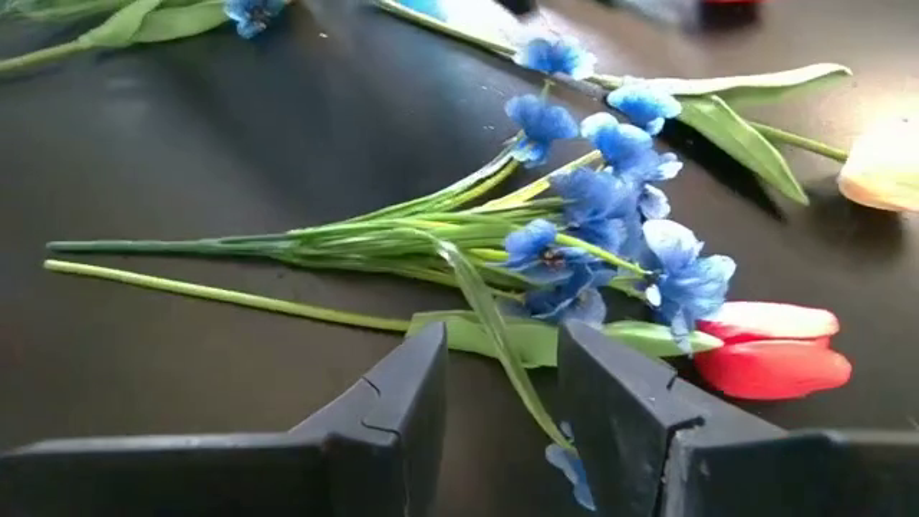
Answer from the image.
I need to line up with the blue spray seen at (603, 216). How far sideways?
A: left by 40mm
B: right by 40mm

B

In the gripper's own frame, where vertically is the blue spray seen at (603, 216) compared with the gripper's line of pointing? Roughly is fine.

Up by 10mm.

